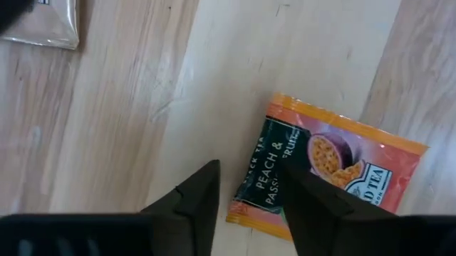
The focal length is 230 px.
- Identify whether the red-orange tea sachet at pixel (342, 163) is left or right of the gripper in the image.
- right
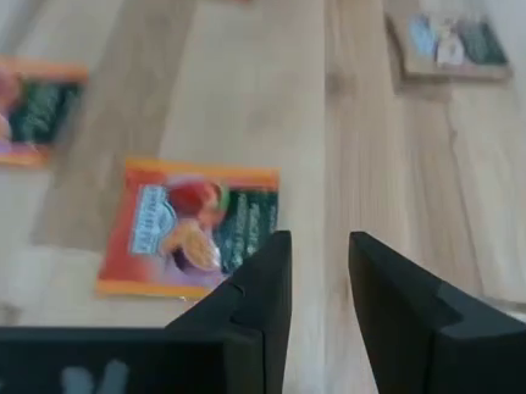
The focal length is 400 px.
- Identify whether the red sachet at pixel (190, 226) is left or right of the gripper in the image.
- left
